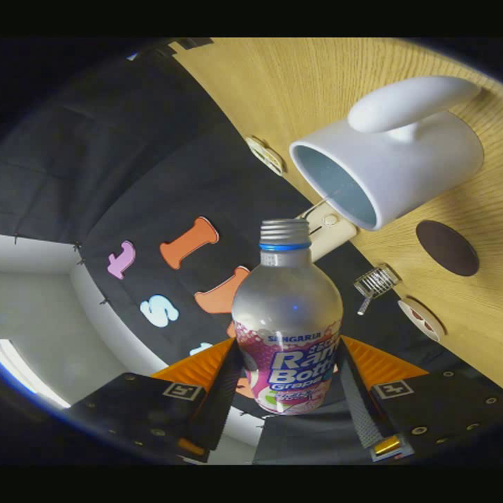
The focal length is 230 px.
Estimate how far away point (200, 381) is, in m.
0.087
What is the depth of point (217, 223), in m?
0.825
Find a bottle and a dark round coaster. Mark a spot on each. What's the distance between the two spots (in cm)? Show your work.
Bottle: pixel (286, 301), depth ~ 10.3 cm
Dark round coaster: pixel (441, 242), depth ~ 17.3 cm
Offset in the image plane ~ 15.2 cm
Depth offset = 17.3 - 10.3 = 7.0 cm
Straight-line distance = sqrt(offset in the image plane**2 + depth offset**2) = sqrt(15.2**2 + 7.0**2) = 16.7 cm
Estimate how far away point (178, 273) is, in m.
0.883
